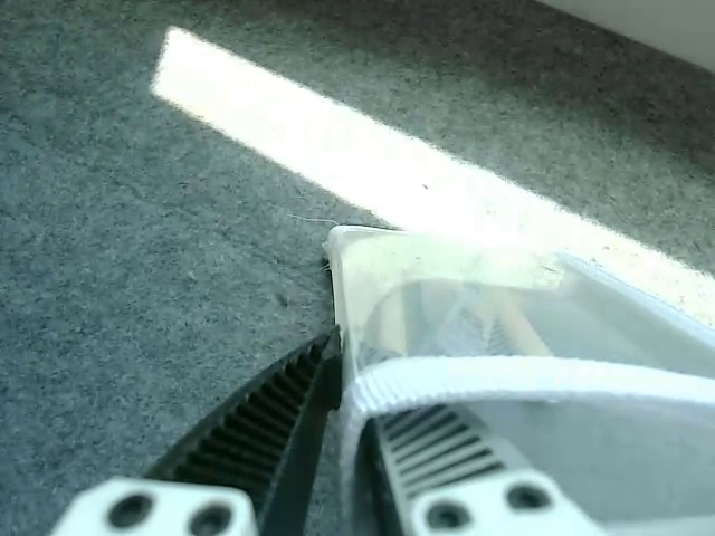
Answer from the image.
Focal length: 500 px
Tell me how far into the scene the point at (x=654, y=132) sits, measured from the camera. Measure in mm.
351 millimeters.
From the camera, how far is the point at (x=639, y=283)? Measure in mm.
300 millimeters.
How far does the camera sit from the point at (x=399, y=461)? Measure in mm.
90 millimeters.
How far off is the point at (x=44, y=411) from whoever took this picture? Measure in mm.
249 millimeters.
is the point at (x=120, y=357) more distant from the lens than the point at (x=167, y=202)
Write 1 for yes and 0 for no.
0
How far away does the point at (x=38, y=145) sit from the point where this was shot? Measure in mm.
314 millimeters.
